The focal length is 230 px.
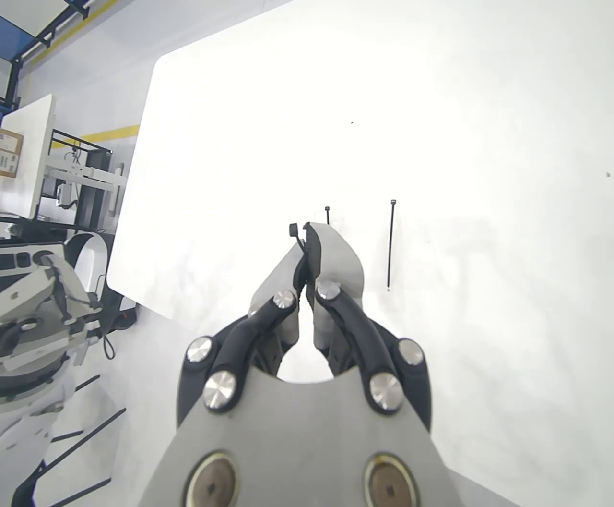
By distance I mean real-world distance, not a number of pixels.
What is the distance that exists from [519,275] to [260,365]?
248 millimetres

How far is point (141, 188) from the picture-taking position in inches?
19.75

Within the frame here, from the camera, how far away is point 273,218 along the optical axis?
33.0 cm

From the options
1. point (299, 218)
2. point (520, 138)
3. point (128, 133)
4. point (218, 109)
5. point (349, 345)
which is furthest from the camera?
point (128, 133)

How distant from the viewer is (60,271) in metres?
0.175

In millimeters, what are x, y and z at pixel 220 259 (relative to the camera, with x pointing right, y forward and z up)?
(-153, 368, -30)

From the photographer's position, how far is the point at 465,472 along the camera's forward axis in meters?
0.203

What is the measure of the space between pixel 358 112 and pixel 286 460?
1.079 feet

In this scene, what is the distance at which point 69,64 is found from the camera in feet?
7.387

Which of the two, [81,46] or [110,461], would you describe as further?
[81,46]

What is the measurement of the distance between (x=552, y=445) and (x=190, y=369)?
299 millimetres

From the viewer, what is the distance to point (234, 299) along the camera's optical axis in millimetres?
345

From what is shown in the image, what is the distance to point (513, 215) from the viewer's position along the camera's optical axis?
0.208 m

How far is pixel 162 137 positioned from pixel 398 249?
554 millimetres

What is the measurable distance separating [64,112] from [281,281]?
361.4 centimetres

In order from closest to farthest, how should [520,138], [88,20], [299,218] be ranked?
[520,138] < [299,218] < [88,20]

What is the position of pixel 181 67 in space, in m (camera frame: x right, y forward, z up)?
(-0.290, 0.477, 0.389)

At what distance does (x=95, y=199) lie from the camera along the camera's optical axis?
1.657 metres

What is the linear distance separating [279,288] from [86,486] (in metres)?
3.139

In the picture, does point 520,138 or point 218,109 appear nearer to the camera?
point 520,138

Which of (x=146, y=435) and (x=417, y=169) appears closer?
(x=417, y=169)

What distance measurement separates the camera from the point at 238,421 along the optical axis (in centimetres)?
5.1

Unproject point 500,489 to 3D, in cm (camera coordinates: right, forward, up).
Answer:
(17.0, 19.1, -22.3)
